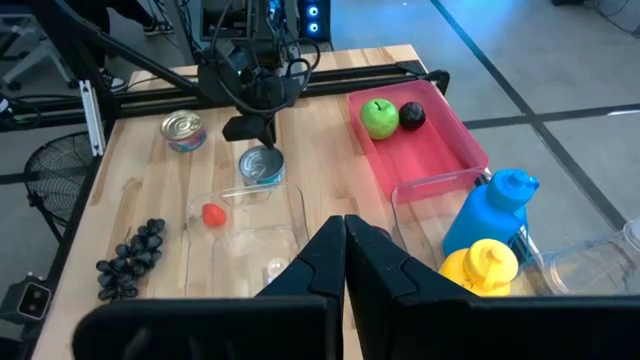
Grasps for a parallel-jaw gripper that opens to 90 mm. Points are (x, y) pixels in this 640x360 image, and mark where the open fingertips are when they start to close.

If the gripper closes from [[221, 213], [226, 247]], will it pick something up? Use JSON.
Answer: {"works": false, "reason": "finger_hits_object"}

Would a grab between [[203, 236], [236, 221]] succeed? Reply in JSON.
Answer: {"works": false, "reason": "misses"}

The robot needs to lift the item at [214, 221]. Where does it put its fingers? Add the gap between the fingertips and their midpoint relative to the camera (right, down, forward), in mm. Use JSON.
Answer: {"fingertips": [[199, 226], [230, 211]], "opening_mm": 58, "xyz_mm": [-178, 72, 564]}

